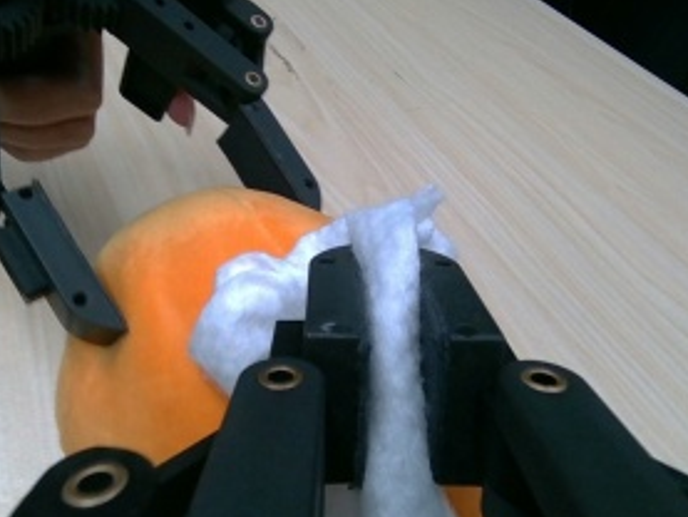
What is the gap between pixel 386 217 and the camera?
97mm

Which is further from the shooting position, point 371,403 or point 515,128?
point 515,128

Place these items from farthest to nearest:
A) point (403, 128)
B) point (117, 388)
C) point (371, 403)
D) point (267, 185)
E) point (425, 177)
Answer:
point (403, 128), point (425, 177), point (267, 185), point (117, 388), point (371, 403)

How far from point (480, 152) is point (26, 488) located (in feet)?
1.052

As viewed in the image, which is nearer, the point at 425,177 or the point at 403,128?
the point at 425,177

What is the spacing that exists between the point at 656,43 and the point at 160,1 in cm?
174.7

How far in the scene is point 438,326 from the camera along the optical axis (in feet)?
0.252

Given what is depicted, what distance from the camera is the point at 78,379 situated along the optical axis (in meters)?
0.124

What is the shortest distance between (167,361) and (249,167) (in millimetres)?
86

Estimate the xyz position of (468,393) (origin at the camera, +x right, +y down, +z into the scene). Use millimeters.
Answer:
(17, 18, 74)

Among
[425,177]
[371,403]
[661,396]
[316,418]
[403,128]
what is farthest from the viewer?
[403,128]

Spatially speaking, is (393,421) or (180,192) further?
(180,192)

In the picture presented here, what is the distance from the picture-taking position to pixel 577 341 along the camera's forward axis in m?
0.280

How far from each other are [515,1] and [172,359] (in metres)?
0.601

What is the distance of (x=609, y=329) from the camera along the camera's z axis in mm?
290

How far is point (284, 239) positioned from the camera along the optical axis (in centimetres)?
11.3

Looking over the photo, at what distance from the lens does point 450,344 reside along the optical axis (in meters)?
0.072

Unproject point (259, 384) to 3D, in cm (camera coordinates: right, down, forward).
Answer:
(-1.0, 1.5, 6.6)

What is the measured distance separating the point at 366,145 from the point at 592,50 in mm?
307

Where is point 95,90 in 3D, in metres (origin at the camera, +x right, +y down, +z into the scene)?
(-0.087, -0.058, 0.184)

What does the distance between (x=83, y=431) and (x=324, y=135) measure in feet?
0.903

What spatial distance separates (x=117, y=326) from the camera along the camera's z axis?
11.1cm

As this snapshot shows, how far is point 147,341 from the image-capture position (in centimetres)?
10.2
